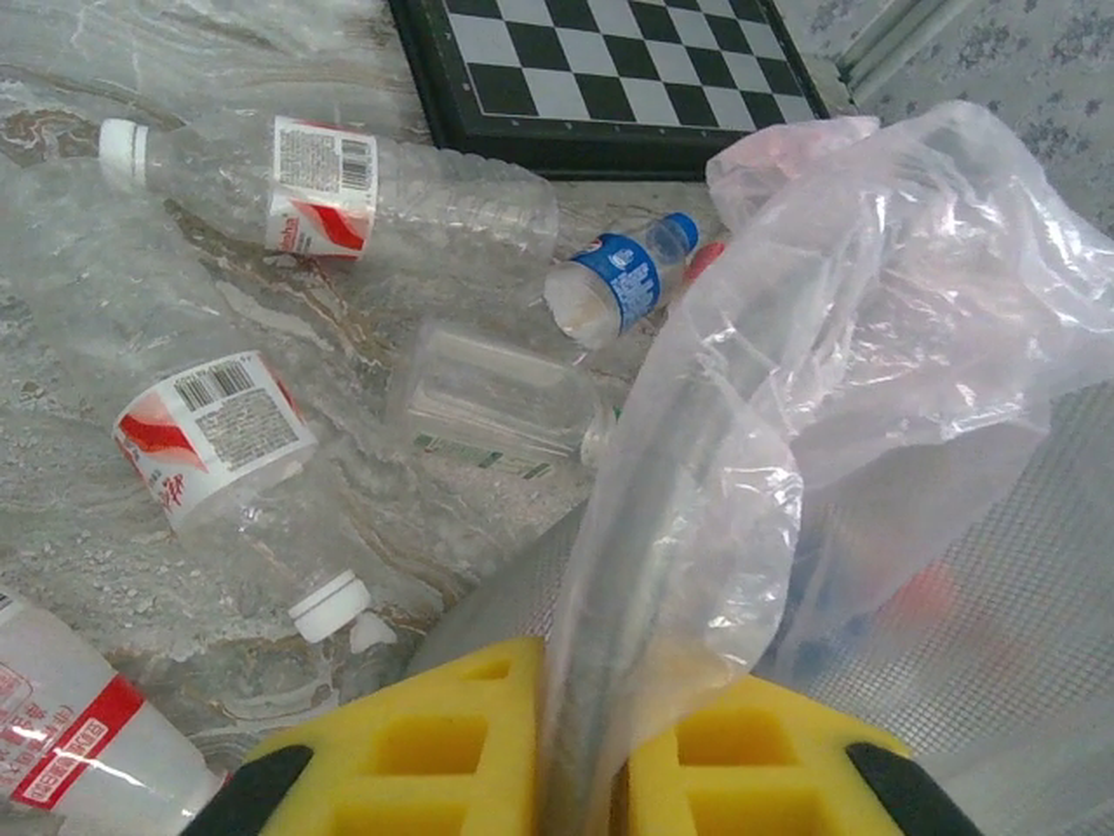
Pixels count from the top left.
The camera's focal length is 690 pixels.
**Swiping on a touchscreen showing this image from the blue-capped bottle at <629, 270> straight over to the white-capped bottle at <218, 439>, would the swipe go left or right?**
Left

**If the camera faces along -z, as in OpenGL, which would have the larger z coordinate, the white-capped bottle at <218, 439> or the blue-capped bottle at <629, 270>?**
The white-capped bottle

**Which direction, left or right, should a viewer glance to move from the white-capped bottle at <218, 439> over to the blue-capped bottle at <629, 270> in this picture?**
Right

